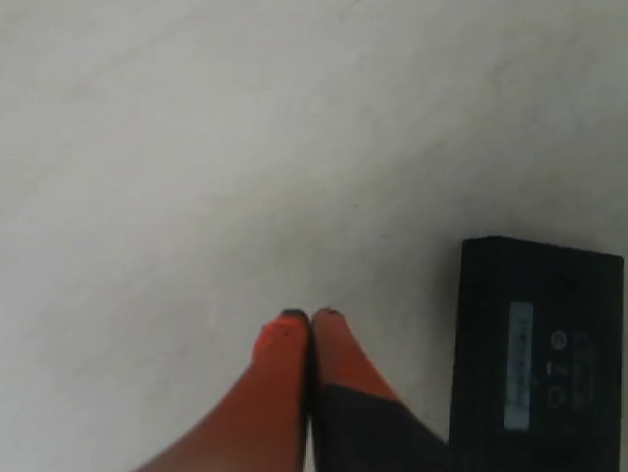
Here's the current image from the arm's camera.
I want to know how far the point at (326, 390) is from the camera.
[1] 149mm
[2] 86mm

[2] 86mm

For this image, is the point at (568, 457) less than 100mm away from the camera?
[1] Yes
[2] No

[2] No

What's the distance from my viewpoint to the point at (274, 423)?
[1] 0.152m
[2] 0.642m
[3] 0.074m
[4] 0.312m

[3] 0.074m

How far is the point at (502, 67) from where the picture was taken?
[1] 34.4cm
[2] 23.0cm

[2] 23.0cm

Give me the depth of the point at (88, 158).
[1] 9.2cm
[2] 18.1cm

[2] 18.1cm

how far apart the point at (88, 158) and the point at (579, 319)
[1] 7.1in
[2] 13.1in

[1] 7.1in

